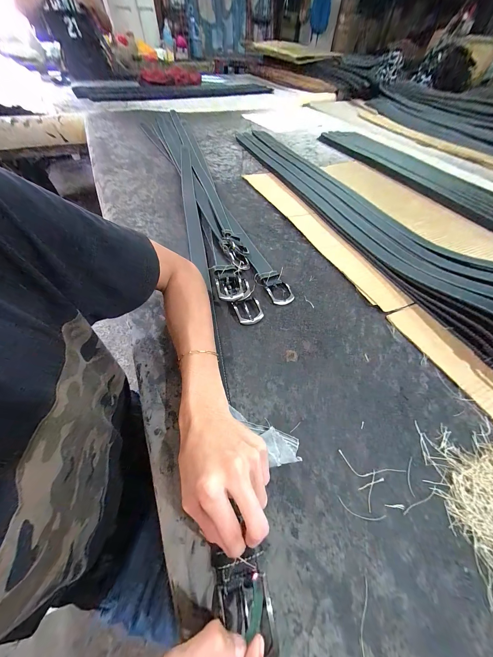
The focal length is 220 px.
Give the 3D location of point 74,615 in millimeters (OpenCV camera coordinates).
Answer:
(-534, 888, 687)

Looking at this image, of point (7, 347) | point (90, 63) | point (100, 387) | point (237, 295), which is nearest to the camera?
point (7, 347)

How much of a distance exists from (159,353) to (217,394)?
0.127 meters

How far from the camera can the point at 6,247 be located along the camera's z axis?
16.2cm

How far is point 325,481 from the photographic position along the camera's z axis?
248 millimetres

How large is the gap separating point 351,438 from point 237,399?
15.0 centimetres

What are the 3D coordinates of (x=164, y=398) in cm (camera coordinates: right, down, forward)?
(-10.9, 9.3, 29.6)

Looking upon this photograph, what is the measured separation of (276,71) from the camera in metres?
1.645

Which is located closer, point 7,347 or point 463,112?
point 7,347

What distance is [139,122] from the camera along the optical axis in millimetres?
928

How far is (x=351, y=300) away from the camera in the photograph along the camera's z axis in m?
0.416

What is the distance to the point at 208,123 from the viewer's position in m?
0.977

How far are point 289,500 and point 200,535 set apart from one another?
0.310 feet

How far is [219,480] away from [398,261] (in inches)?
19.43

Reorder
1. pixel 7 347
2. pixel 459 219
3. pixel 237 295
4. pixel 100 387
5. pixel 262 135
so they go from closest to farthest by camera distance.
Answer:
pixel 7 347 → pixel 100 387 → pixel 237 295 → pixel 459 219 → pixel 262 135

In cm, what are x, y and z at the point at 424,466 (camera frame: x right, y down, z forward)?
(20.7, 16.1, 25.8)

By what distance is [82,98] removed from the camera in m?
1.201

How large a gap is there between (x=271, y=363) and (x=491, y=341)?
32.5 centimetres

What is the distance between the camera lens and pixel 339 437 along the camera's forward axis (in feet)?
0.903

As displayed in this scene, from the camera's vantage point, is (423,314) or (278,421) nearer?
(278,421)

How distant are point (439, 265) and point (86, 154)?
57.62 inches

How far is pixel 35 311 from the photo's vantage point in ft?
0.622
